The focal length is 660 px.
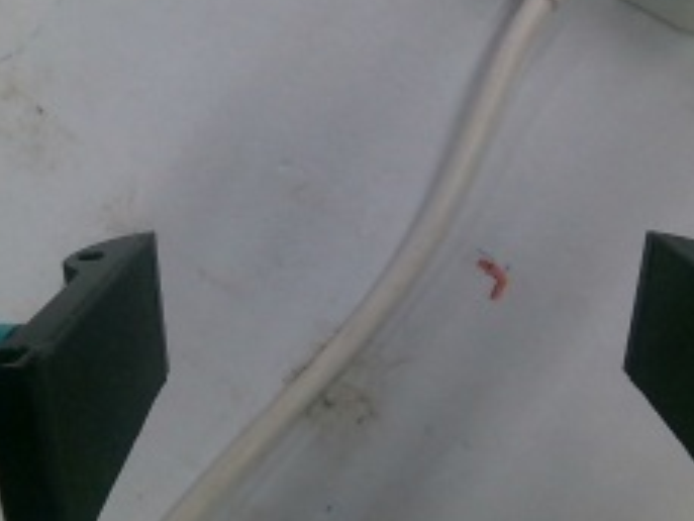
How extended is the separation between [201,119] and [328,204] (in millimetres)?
45

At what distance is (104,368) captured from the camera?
88mm

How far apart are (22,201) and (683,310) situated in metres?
0.176

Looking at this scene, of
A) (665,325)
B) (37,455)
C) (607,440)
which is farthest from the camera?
(607,440)

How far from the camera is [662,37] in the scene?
17.6cm

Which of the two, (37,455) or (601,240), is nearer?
(37,455)

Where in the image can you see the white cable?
[410,268]

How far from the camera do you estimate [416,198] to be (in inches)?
7.09

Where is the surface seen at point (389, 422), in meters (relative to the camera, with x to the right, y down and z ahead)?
(0.011, 0.044, 0.176)

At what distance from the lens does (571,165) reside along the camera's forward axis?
17.6 centimetres

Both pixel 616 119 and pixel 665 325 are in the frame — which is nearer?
pixel 665 325

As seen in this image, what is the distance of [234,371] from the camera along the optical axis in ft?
0.597

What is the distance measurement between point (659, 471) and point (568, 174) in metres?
0.080

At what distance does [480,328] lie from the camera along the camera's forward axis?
0.176m

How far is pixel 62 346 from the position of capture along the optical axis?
0.076m

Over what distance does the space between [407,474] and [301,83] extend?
0.365ft

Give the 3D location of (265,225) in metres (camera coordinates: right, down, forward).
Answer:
(-0.023, -0.010, 0.184)

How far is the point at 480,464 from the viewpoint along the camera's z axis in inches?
6.82
